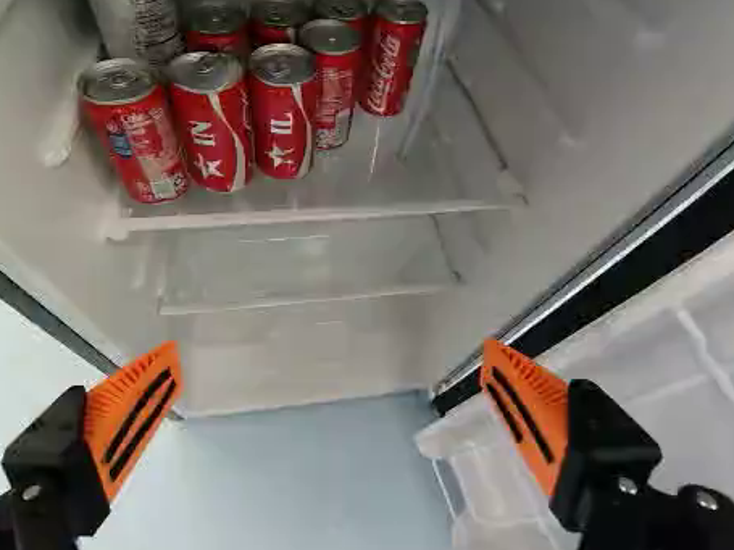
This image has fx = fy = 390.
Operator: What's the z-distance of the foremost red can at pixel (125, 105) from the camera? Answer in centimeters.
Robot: 26.2 cm.
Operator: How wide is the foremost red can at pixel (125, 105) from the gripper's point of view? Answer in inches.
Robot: 2.1 in.
